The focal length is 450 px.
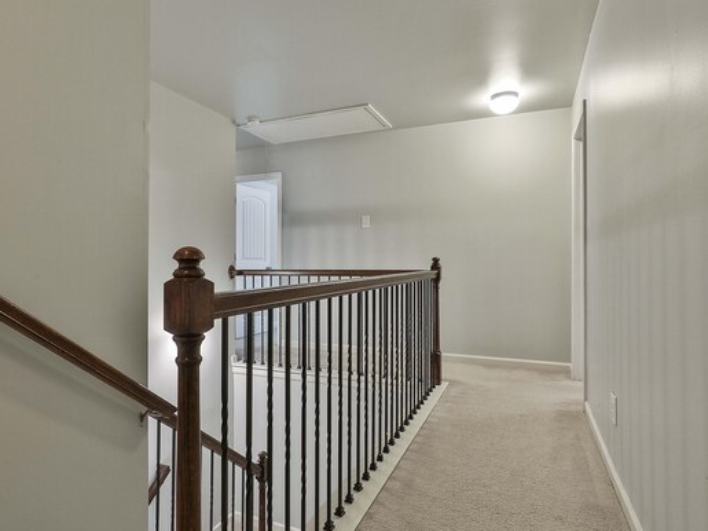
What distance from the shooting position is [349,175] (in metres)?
4.75

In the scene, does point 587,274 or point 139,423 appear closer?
point 139,423

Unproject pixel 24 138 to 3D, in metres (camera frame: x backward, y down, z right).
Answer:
(-1.16, -0.34, -0.90)

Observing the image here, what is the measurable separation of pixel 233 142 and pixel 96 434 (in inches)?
136

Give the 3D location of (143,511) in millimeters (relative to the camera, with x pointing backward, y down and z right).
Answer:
(-1531, 861, -740)

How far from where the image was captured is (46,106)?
1.21m

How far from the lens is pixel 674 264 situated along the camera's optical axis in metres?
1.21

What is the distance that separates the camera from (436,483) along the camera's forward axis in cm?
190

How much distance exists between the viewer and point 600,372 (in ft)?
7.53

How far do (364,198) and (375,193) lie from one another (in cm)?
13

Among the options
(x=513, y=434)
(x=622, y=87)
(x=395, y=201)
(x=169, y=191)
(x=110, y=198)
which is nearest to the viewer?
(x=110, y=198)

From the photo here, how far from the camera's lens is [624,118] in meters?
1.74

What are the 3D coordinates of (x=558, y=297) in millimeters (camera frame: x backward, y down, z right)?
(-3993, 281, 1780)

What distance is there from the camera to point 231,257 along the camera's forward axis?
427 centimetres

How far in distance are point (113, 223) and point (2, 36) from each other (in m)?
0.57

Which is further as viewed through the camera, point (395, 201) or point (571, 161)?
point (395, 201)

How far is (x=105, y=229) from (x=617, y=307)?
76.8 inches

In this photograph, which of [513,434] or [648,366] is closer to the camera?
[648,366]

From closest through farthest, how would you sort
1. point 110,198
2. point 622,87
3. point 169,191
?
1. point 110,198
2. point 622,87
3. point 169,191

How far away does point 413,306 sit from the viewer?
2869 millimetres

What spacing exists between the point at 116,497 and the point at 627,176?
211 centimetres

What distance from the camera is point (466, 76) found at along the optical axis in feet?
10.8

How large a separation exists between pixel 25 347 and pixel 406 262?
12.1 ft
